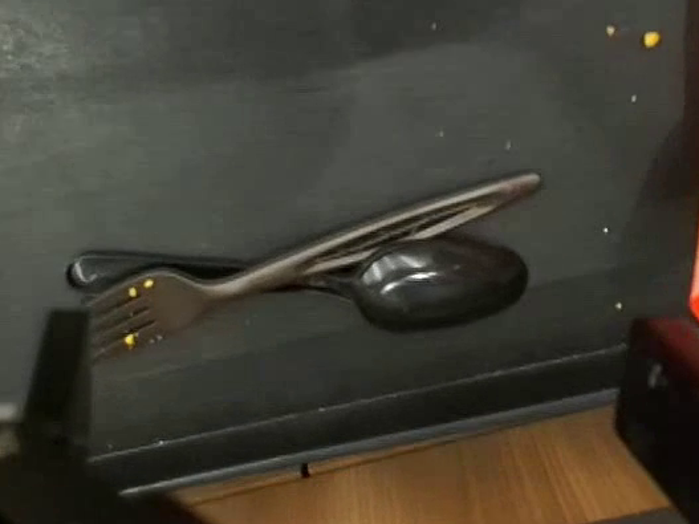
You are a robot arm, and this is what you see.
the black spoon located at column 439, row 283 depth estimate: 34.0 centimetres
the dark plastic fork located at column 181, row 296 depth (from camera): 33.7 centimetres
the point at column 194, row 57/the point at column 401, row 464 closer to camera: the point at column 194, row 57
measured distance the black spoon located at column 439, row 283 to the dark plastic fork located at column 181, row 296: 8.9 centimetres
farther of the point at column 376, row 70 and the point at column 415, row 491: the point at column 415, row 491
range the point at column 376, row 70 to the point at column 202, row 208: 7.4 centimetres
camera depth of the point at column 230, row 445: 35.7 centimetres
